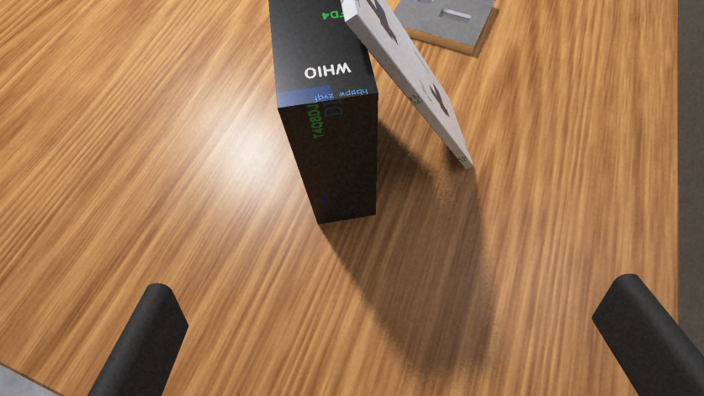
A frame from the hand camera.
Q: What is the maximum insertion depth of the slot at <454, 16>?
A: 0.4 cm
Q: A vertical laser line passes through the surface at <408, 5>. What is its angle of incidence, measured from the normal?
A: 0 deg
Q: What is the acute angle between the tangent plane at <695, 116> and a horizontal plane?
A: 90 deg
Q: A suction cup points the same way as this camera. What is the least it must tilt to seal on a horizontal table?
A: 27 deg
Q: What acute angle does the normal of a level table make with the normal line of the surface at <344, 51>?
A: 0 deg
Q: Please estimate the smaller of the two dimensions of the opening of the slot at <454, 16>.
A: 1.3 cm
